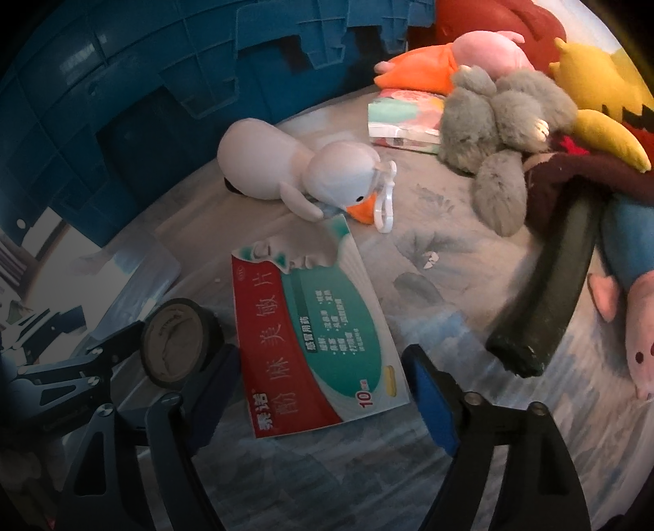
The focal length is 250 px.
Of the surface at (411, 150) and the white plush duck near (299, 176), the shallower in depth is the white plush duck near (299, 176).
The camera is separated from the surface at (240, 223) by 17.7 cm.
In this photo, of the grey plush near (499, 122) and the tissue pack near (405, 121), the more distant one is the tissue pack.
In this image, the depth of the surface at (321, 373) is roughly 10.0 cm.
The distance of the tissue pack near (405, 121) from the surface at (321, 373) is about 20.7 cm.
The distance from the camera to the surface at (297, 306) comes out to 11.7 cm.
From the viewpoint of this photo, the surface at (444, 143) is 17.0 cm away.
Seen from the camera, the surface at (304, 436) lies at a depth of 10.4 cm.
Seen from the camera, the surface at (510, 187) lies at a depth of 12.4 cm.
